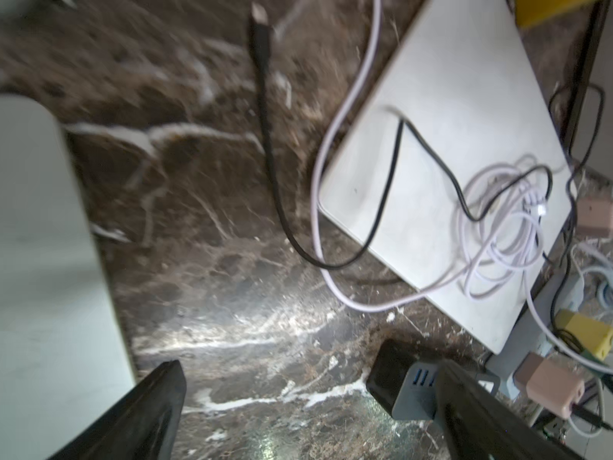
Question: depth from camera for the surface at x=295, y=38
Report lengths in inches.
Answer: 5.9 in

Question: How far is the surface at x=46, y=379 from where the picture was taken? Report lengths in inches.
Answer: 4.6 in

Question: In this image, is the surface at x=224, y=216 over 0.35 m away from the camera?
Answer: no

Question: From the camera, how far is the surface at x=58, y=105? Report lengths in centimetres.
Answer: 11.1 cm

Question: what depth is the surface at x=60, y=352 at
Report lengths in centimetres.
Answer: 11.7 cm

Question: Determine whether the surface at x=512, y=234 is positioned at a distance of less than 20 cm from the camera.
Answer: no

